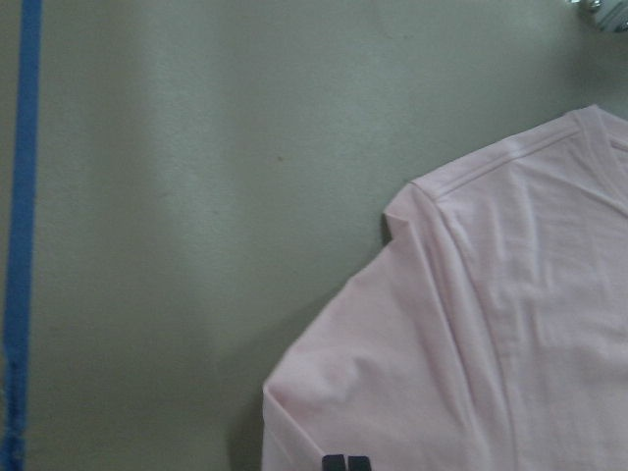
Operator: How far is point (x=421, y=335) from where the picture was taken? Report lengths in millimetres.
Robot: Depth: 226 millimetres.
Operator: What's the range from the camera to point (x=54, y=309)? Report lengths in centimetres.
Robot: The depth is 19.4 centimetres.
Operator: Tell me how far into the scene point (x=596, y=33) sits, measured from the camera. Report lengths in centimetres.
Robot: It's roughly 33.4 centimetres from the lens.
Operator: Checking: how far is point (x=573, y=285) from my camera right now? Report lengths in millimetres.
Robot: The depth is 255 millimetres.
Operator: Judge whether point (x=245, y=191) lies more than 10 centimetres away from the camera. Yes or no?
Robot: yes
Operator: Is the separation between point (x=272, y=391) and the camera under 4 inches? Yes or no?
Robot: no
